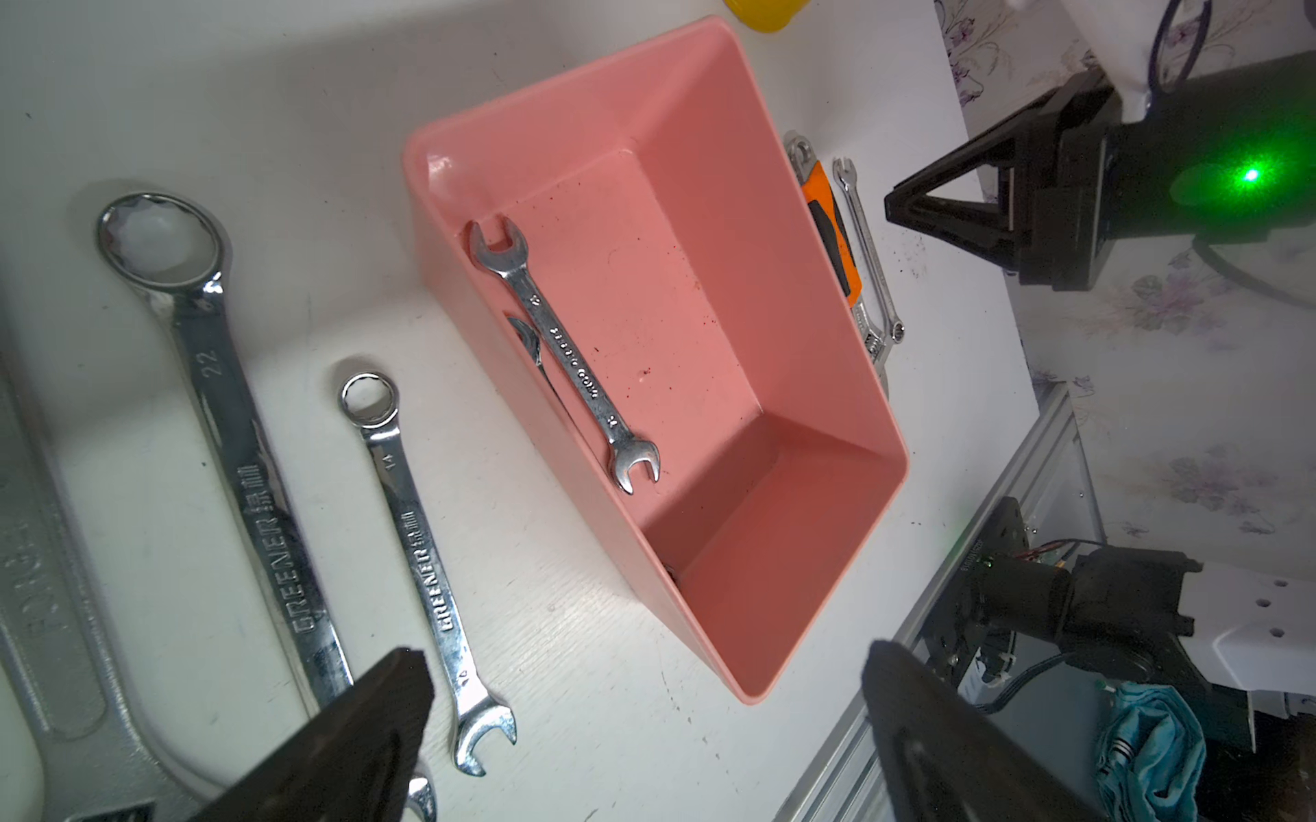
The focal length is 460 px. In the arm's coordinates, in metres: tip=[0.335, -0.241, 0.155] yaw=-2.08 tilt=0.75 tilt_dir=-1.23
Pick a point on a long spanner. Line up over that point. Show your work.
Long spanner: at (482, 714)
Going straight down, the gripper lands at: (492, 538)
Error right in the image ≈ -0.004 m
Error up in the image ≈ -0.073 m
Image right, in the arm's axes = (cos(yaw), sin(yaw)) = (cos(-2.08), sin(-2.08)) = (-0.487, -0.873)
Image up, in the arm's axes = (-sin(yaw), cos(yaw)) = (0.873, -0.487)
Move = error right · image right + error up · image up = -0.004 · (-0.487, -0.873) + (-0.073) · (0.873, -0.487) = (-0.062, 0.039) m
Goal = tip + move = (0.335, -0.241) + (-0.062, 0.039) = (0.273, -0.202) m
Length of the move = √((-0.062)² + 0.039²) = 0.073 m
Lined up before moving (within 0.02 m)? 0.073 ≥ 0.02, so no
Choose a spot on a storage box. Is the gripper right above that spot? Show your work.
Storage box: at (628, 158)
Going straight down, the gripper lands at: (492, 538)
Error right in the image ≈ 0.070 m
Error up in the image ≈ 0.194 m
Image right, in the arm's axes = (cos(yaw), sin(yaw)) = (cos(-2.08), sin(-2.08)) = (-0.487, -0.873)
Image up, in the arm's axes = (-sin(yaw), cos(yaw)) = (0.873, -0.487)
Move = error right · image right + error up · image up = 0.070 · (-0.487, -0.873) + 0.194 · (0.873, -0.487) = (0.135, -0.156) m
Goal = tip + move = (0.335, -0.241) + (0.135, -0.156) = (0.470, -0.397) m
Length of the move = √(0.135² + (-0.156)²) = 0.206 m
Lined up (within 0.02 m)? 0.206 ≥ 0.02, so no
